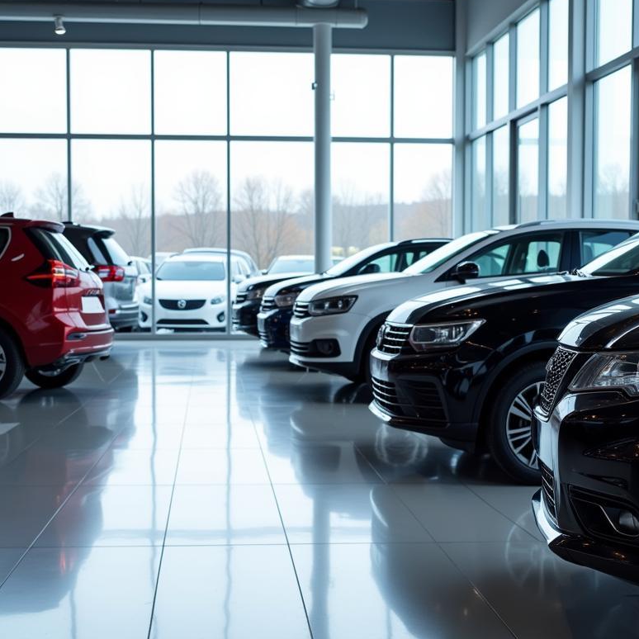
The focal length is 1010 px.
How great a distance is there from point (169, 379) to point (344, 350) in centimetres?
313

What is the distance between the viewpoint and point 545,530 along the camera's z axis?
327 centimetres

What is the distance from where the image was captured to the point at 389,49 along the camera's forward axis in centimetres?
1740

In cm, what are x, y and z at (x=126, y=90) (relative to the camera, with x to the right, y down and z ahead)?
(-329, -392, 1736)

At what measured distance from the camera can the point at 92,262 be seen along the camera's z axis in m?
12.3

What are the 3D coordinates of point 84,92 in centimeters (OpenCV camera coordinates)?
(-401, -389, 1738)

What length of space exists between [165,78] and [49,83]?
6.40 ft

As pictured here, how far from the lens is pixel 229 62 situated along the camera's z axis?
17414 millimetres

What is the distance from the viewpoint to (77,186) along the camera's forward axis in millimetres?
17451

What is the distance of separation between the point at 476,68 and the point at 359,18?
8.37ft

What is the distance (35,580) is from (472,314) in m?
2.67

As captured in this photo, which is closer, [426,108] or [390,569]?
[390,569]

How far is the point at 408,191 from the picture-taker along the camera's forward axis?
17.9 metres

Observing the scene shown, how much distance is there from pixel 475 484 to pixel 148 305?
12584 mm

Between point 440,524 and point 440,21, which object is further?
point 440,21

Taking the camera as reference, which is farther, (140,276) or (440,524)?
(140,276)

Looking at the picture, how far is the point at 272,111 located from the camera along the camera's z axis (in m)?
17.6

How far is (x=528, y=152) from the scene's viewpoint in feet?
48.2

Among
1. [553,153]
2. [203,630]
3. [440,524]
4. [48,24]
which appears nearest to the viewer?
[203,630]

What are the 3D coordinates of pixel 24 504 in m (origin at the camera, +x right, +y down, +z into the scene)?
(-1.47, 0.92, 5.08)

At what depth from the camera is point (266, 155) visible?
17.6 metres

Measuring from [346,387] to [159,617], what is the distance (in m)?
6.97

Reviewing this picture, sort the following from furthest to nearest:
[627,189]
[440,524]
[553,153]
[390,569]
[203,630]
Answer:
[553,153], [627,189], [440,524], [390,569], [203,630]
